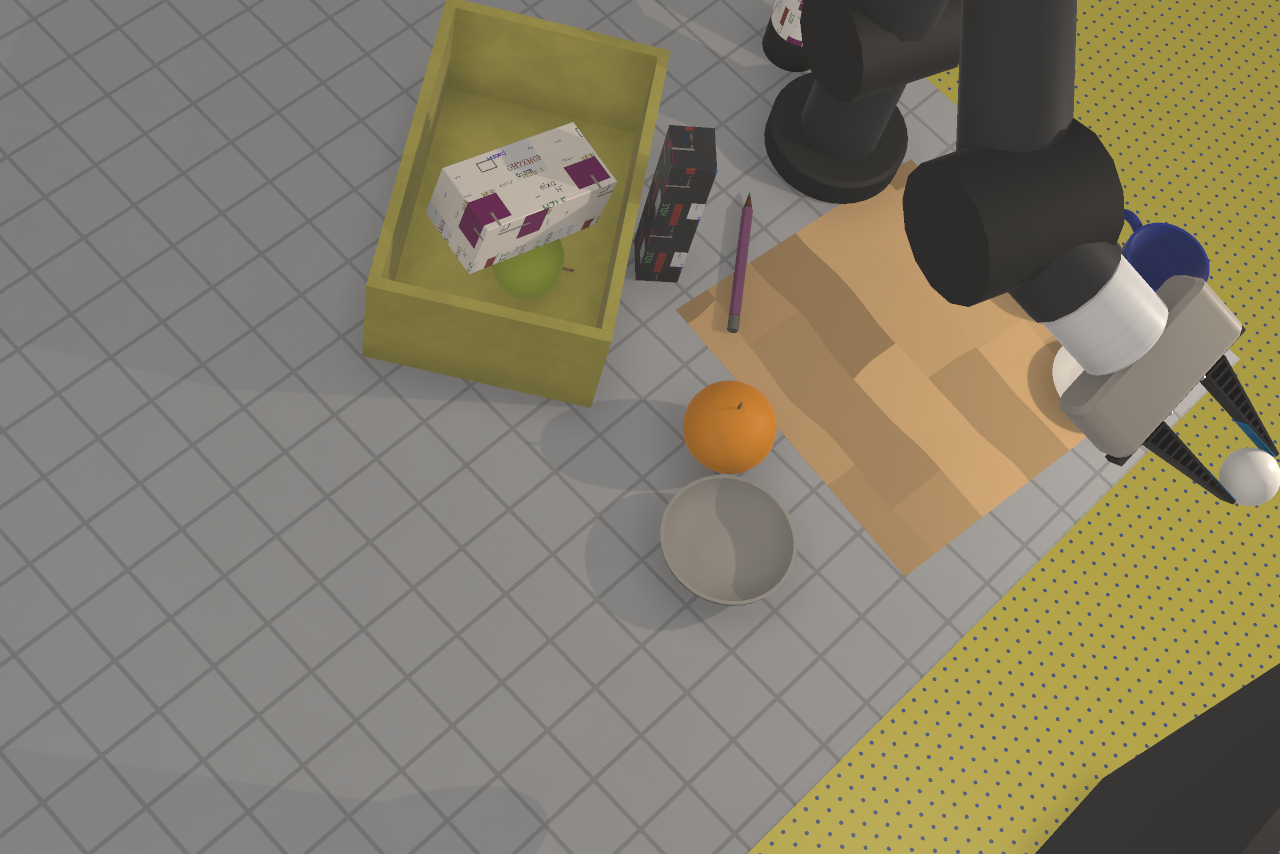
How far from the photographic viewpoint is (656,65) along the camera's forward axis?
61.37 inches

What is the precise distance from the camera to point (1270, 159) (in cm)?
287.0

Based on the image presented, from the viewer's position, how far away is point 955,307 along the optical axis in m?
1.645

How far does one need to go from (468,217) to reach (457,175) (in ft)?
0.117

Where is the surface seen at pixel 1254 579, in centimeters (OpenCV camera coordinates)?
(87.1, 21.6, 253.1)

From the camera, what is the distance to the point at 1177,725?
241.4 cm

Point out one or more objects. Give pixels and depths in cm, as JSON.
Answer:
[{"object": "bowl", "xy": [728, 540], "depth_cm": 150.1}, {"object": "pencil", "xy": [740, 267], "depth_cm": 161.4}]

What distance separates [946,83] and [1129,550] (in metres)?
0.809

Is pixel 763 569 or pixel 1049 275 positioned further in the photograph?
pixel 763 569

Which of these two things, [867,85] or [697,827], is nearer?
[697,827]

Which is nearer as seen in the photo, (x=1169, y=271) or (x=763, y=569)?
(x=763, y=569)

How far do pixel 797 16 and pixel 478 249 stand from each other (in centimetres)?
42.3

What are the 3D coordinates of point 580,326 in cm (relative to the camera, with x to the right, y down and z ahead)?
(-4.8, -8.1, 143.4)

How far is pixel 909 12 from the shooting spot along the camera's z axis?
1.461 meters

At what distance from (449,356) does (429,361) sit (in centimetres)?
2.3

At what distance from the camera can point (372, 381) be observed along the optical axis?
1.516m

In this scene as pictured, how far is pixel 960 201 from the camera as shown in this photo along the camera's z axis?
1162mm

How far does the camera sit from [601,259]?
5.254ft
